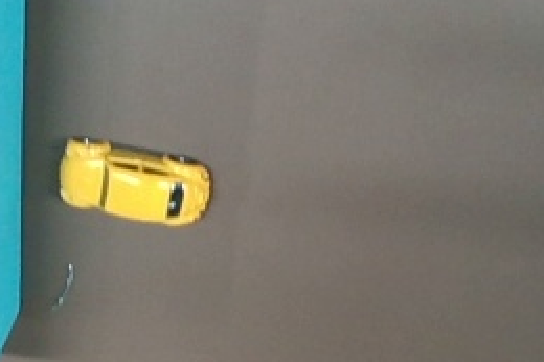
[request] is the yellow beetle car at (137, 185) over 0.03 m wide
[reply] Yes
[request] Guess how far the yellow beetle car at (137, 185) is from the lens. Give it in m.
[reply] 0.553 m.
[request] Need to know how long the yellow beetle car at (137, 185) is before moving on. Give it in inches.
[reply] Somewhere around 4.1 in.
